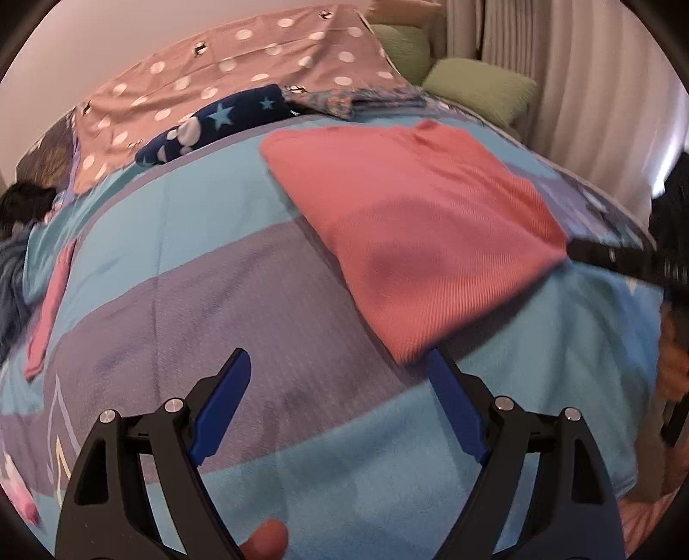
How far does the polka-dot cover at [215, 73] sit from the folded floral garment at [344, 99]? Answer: 819 mm
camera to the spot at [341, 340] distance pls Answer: 141 mm
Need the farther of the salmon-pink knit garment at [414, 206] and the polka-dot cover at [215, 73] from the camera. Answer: the polka-dot cover
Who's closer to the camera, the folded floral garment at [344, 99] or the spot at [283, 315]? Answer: the spot at [283, 315]
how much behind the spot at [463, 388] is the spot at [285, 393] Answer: 44 mm
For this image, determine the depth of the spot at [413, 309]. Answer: 127 mm
